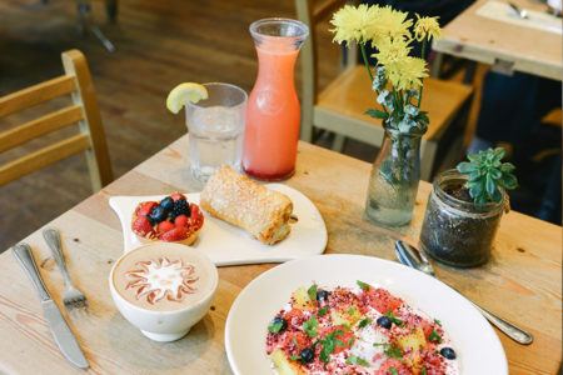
What's farther from the viewpoint: the latte cup located at (169, 308) or the metal spoon located at (427, 268)? Format: JSON
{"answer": "metal spoon"}
What width must the gripper clear to close on the latte cup located at (169, 308), in centimeters? Format: JSON
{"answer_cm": 10.3}
From where this photo was taken, how far away is the metal knife located at (50, 309), in centimeters? Format: JSON
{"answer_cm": 95.8}
How much is the distance from the metal spoon located at (427, 268) to the metal knife located at (50, 309), in centimeters? Format: JSON
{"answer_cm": 40.5}
What's the camera's distance to the white rectangular plate located at (237, 239), in centimeters? Format: JSON
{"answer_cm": 106.4}
